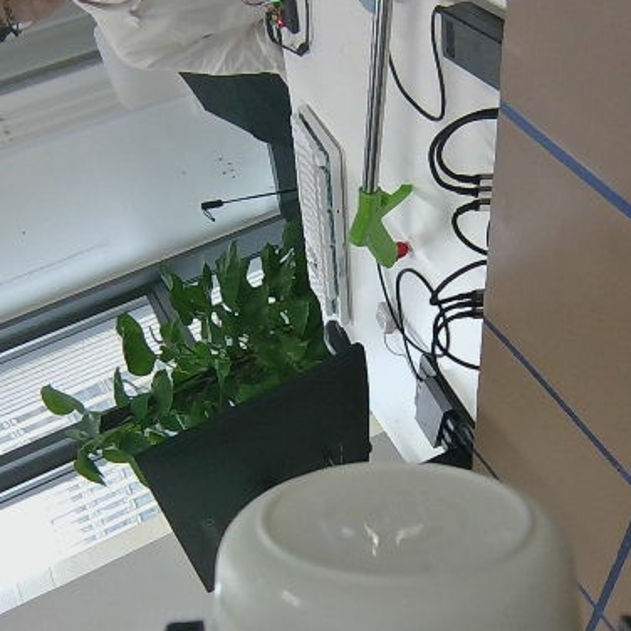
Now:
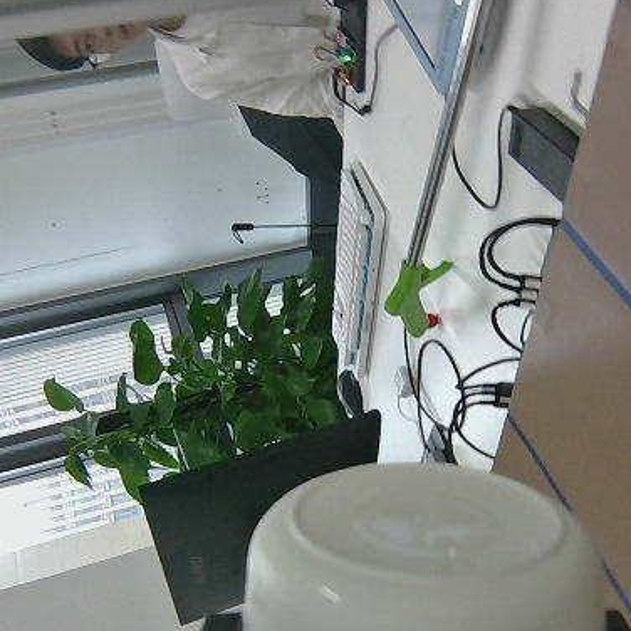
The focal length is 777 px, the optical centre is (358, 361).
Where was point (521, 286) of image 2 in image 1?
[476, 186]
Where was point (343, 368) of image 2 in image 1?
[327, 319]
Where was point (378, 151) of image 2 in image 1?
[321, 88]
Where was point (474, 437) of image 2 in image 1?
[459, 352]
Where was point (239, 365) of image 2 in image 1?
[230, 341]
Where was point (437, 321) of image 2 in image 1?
[407, 248]
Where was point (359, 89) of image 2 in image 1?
[294, 29]
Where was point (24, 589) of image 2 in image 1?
[57, 593]
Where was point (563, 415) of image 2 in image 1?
[536, 305]
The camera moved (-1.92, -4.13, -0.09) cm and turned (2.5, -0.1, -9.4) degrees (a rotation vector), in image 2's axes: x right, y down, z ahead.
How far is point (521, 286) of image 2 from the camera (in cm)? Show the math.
Same point in image 1: (476, 186)
Lens distortion: small
With the camera's turn undone = (476, 186) rotated by (-2.5, 0.1, 9.4) degrees = (500, 243)
Disparity in y = 243 - 286 = -43 px
Pixels from centre = 243 - 361 = -118 px
Depth = (focal length * move down - pixels from centre * move ahead) / disparity = (777 * (-4.13) - (-118) * (-0.09)) / (-43) = (-3209.01 - 10.62) / (-43) = -3219.63 / (-43) = 74.9 cm
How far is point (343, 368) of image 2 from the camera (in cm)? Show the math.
Same point in image 1: (327, 319)
Lens distortion: small
With the camera's turn undone = (327, 319) rotated by (-2.5, 0.1, 9.4) degrees = (333, 348)
Disparity in y = 348 - 368 = -20 px
Pixels from centre = 348 - 361 = -13 px
Depth = (focal length * move down - pixels from centre * move ahead) / disparity = (777 * (-4.13) - (-13) * (-0.09)) / (-20) = (-3209.01 - 1.17) / (-20) = -3210.18 / (-20) = 160.5 cm
